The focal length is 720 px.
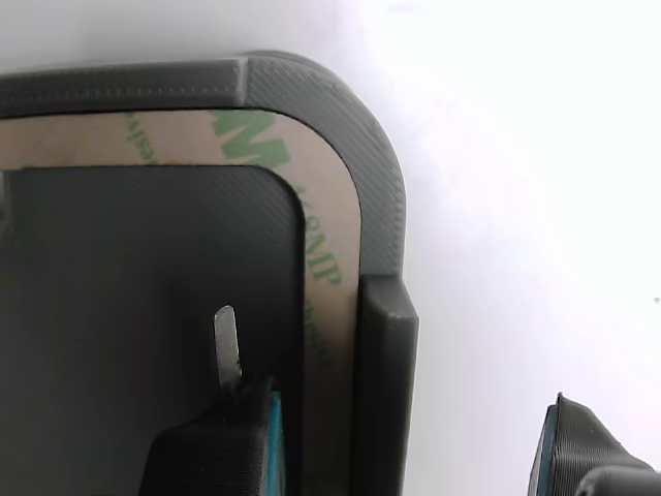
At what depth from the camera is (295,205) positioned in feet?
0.470

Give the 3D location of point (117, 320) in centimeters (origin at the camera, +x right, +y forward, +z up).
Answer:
(-5.0, 15.1, -1.3)

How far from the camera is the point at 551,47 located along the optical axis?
18.6cm

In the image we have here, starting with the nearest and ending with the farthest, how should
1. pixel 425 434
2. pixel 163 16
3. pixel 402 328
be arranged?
1. pixel 402 328
2. pixel 163 16
3. pixel 425 434

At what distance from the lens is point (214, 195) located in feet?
0.467

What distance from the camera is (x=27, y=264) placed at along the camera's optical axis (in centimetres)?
14.6

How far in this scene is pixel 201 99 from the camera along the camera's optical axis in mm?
119

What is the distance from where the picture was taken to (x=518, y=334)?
0.702 feet

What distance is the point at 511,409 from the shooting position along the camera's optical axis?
0.731ft

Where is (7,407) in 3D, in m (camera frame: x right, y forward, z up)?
(-0.084, 0.156, -0.036)

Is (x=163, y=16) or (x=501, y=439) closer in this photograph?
(x=163, y=16)

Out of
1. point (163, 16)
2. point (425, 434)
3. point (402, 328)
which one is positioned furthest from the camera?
point (425, 434)

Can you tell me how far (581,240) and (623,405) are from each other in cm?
6.6

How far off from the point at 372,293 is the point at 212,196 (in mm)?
38

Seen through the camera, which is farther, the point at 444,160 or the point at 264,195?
the point at 444,160

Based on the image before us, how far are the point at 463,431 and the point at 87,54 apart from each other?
164 mm

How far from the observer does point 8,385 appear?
155 mm

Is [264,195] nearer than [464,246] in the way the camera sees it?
Yes

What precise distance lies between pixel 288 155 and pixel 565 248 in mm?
104

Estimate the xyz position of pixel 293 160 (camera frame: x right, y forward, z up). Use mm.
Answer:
(-9, 139, 20)

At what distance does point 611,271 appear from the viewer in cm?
21.0

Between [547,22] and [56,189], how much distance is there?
138 millimetres

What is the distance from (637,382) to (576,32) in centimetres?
12.0
